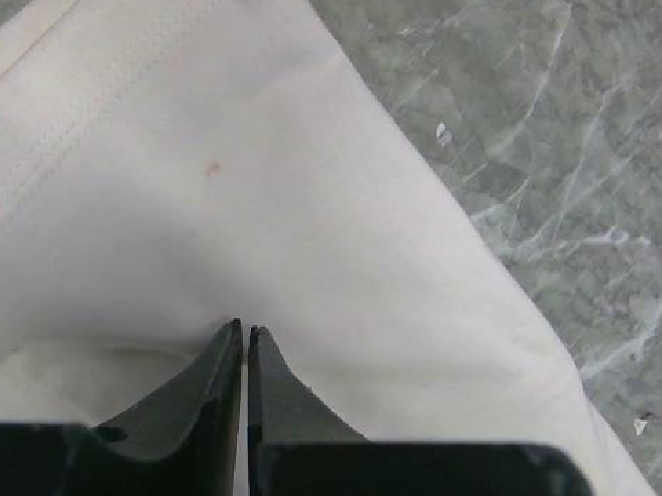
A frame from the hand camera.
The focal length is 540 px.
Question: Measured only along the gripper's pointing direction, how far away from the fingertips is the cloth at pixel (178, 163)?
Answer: about 0.032 metres

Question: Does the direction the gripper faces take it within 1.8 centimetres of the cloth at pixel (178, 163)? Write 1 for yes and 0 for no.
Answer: 0

